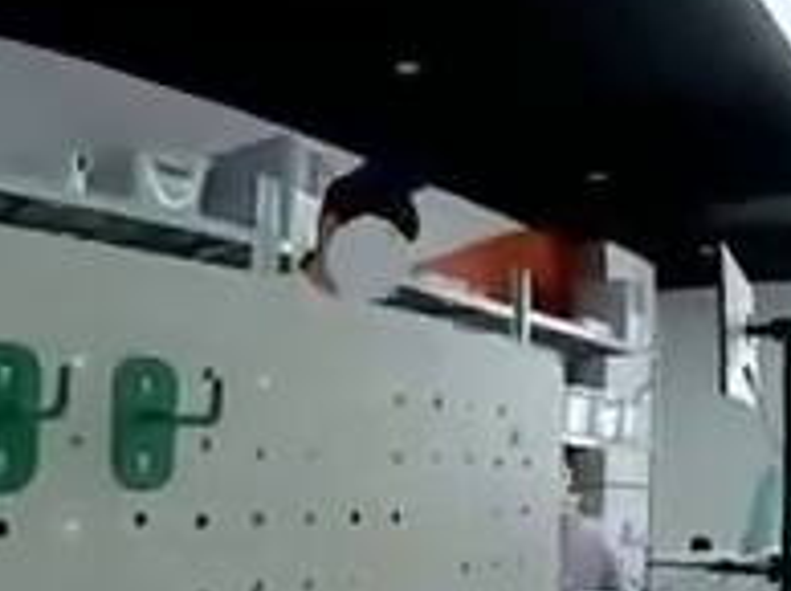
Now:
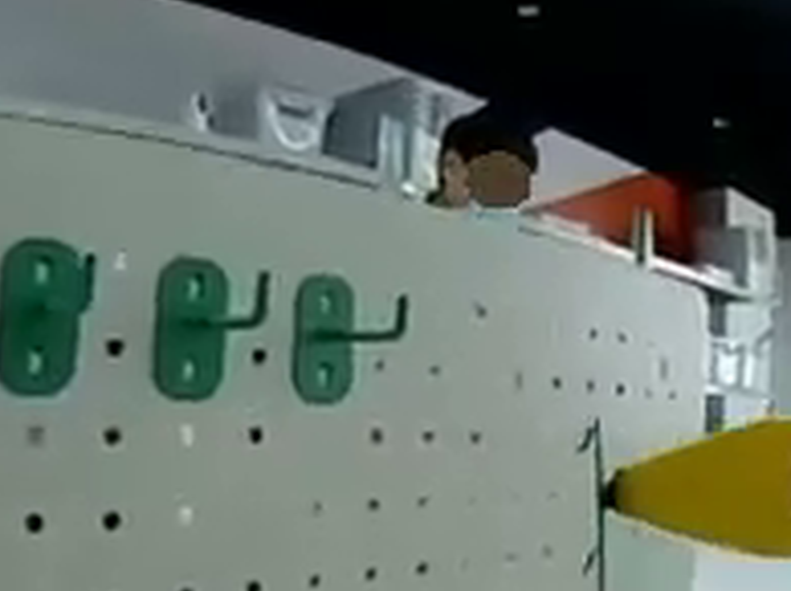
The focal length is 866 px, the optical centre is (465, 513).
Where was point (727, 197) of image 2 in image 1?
[606, 250]
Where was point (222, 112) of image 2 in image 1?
[100, 170]
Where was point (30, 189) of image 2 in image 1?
out of view
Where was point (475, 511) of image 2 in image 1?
out of view
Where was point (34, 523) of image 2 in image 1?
out of view
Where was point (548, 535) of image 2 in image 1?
out of view
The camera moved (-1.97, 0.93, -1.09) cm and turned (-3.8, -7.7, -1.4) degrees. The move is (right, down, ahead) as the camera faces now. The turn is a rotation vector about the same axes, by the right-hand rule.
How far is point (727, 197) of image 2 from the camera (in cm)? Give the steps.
Same point in image 1: (606, 250)
Lens distortion: too large to triangulate
Depth ≈ 452.4 cm
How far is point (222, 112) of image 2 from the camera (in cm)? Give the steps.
Same point in image 1: (100, 170)
Lens distortion: too large to triangulate
Depth ≈ 272.4 cm
